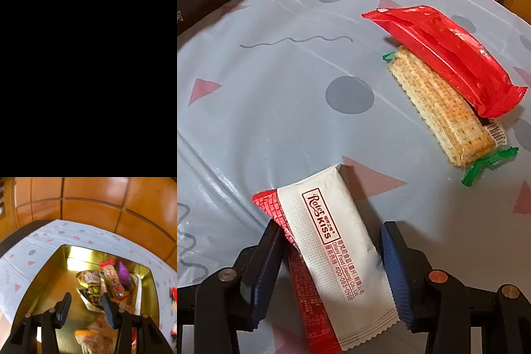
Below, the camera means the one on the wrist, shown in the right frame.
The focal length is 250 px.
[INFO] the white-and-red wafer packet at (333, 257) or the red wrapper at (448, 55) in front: The white-and-red wafer packet.
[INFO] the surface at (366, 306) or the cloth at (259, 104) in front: The surface at (366, 306).
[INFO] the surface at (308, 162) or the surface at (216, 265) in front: The surface at (216, 265).
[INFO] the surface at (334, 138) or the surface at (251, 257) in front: The surface at (251, 257).
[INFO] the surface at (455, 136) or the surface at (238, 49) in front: The surface at (455, 136).
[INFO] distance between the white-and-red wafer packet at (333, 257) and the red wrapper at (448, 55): 133 mm.
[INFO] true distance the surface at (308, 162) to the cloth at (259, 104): 51 mm.
